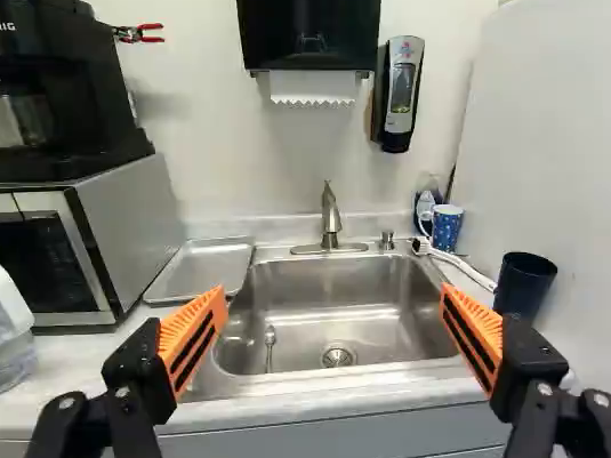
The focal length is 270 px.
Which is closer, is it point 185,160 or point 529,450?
point 529,450

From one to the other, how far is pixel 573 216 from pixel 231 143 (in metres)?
0.866

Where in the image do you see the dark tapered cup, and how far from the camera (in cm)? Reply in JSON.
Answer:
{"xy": [523, 287], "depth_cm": 46.3}

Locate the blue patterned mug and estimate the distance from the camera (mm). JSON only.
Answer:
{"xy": [445, 229], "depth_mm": 807}

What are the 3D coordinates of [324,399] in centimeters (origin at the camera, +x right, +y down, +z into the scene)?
(3.4, 28.6, 45.6)

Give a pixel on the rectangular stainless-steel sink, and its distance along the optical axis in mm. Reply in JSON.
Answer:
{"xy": [295, 338], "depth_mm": 842}

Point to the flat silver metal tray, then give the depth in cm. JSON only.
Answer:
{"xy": [200, 270], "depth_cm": 84.1}

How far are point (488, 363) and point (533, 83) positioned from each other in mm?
670

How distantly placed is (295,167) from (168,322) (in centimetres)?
80.4

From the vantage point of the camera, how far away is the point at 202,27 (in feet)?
2.442

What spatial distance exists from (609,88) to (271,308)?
0.927m

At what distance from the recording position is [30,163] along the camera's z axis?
21.01 inches

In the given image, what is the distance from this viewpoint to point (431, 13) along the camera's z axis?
0.715 metres

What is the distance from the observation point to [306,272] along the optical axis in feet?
2.910

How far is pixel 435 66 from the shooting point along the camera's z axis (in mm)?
772

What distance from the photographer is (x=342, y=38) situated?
0.567 m

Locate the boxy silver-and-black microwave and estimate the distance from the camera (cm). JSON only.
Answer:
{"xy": [137, 231], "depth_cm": 69.9}

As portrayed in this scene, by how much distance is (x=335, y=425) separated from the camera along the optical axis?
471mm

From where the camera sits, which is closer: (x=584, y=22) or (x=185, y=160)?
(x=584, y=22)

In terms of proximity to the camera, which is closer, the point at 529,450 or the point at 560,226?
the point at 529,450

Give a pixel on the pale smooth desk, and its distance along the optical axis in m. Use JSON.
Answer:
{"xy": [273, 408], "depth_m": 0.453}

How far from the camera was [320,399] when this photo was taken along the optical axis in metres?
0.456

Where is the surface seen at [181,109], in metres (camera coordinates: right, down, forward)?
(-0.360, -0.350, 0.828)
